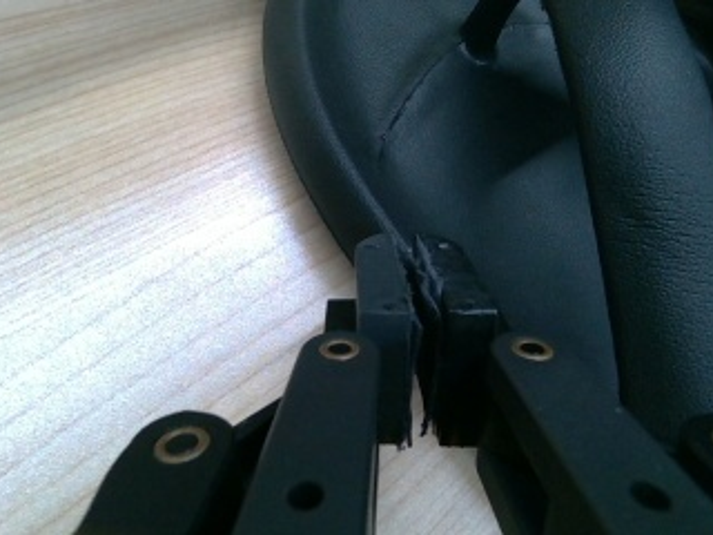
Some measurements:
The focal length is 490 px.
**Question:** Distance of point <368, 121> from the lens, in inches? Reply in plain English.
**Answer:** Point <368, 121> appears at a camera distance of 4.7 in.

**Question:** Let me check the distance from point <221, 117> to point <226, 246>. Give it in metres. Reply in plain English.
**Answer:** The real-world distance between point <221, 117> and point <226, 246> is approximately 0.038 m.

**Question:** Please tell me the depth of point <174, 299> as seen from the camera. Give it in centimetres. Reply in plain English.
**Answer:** Measured from the camera, point <174, 299> is 11.6 cm away.

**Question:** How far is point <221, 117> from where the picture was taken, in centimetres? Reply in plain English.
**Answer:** Point <221, 117> has a depth from the camera of 13.3 cm.

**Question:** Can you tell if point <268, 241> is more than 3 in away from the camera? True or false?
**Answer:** True

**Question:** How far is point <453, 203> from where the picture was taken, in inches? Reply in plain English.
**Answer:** From the viewpoint of this photo, point <453, 203> is 4.5 in away.

